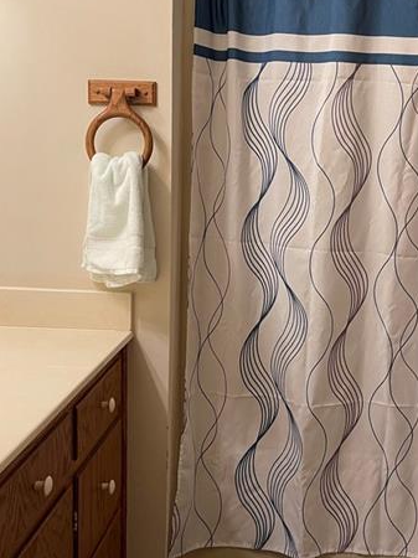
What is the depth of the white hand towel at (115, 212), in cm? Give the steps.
Edge pixels: (114, 155), (121, 289)
Real span: about 34.2 cm
Span in pixels = sqrt((121 - 114)^2 + (289 - 155)^2) = 134 px
Focal length: about 750 px
Distance = focal length * real span / span in pixels = 750 * 34.2 / 134 = 191.4 cm
